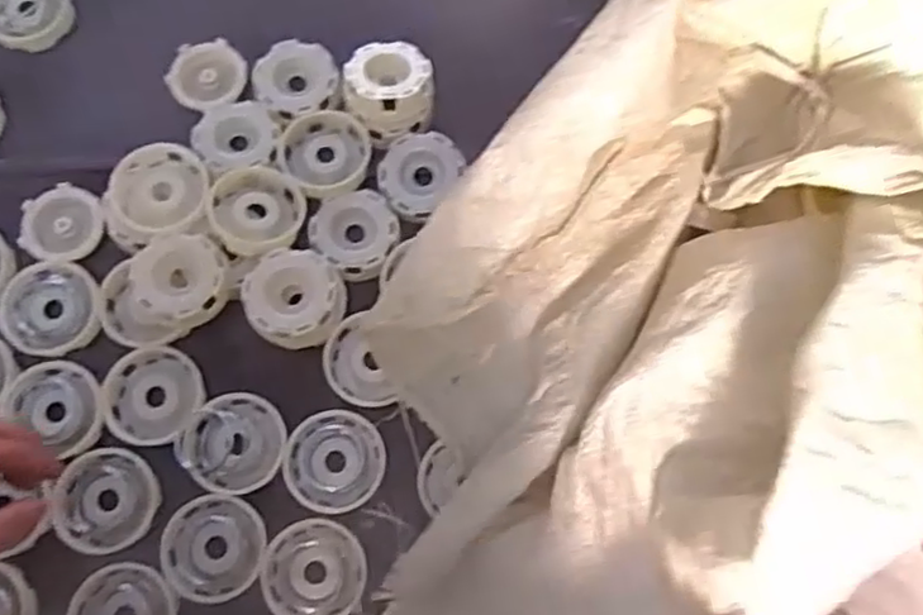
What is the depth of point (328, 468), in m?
0.51
